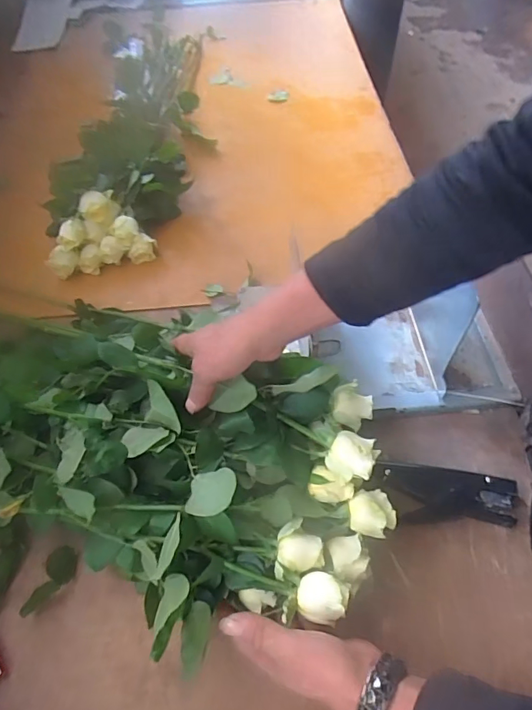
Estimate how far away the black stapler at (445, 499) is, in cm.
52.3
